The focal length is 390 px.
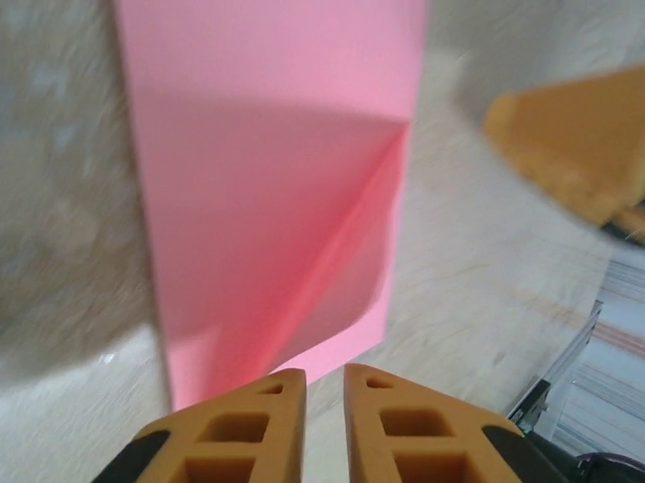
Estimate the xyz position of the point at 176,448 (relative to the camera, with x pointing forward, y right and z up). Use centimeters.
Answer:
(5.9, -2.2, -3.2)

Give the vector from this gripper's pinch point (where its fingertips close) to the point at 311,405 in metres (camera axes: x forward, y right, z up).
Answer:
(0.066, -0.003, -0.034)

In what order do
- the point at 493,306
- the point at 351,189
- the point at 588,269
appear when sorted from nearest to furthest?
1. the point at 351,189
2. the point at 493,306
3. the point at 588,269

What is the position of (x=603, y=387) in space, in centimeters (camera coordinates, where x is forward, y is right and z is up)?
(64.2, 47.1, -24.6)

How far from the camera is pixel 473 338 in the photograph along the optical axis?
261 millimetres

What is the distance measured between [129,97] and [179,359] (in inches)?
2.72

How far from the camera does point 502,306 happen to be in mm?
279

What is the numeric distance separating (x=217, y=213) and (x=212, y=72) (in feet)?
0.11

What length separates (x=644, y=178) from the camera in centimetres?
9.5

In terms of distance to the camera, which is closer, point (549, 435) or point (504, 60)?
point (504, 60)

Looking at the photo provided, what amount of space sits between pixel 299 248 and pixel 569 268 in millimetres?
361

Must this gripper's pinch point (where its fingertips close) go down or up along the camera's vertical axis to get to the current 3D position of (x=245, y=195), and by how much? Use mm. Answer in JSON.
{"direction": "up", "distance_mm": 46}

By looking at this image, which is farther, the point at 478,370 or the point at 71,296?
the point at 478,370

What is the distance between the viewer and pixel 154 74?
0.263 ft

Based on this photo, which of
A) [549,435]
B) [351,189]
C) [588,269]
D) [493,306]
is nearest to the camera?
[351,189]

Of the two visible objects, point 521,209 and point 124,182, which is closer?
point 124,182

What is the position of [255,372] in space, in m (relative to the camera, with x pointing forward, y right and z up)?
(0.131, -0.021, -0.045)

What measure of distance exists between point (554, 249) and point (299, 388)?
31.5 centimetres

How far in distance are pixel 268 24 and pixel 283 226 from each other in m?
0.05

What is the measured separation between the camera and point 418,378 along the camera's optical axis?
0.734 ft

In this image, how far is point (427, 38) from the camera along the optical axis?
0.434ft

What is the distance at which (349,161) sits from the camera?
127mm

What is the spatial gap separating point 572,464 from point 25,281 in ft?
1.62

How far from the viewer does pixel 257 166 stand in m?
0.10

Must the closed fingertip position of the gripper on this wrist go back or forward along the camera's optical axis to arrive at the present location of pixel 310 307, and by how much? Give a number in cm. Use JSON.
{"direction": "forward", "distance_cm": 4.5}

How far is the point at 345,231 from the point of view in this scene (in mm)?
137

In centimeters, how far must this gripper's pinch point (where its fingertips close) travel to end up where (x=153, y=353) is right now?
4.5
